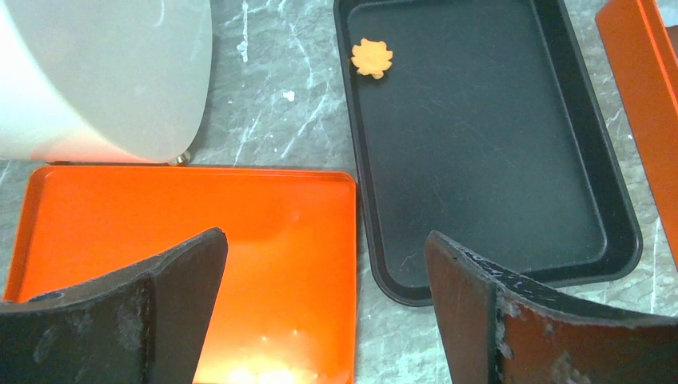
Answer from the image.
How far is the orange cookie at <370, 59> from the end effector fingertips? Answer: 26.4 cm
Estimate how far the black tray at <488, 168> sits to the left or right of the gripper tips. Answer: right 15.4 cm
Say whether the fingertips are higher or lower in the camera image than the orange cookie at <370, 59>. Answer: lower
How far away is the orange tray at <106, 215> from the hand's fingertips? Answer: 29.2 cm
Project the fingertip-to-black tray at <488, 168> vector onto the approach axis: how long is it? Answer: 15.7 cm
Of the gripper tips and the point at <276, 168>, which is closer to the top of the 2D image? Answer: the point at <276, 168>
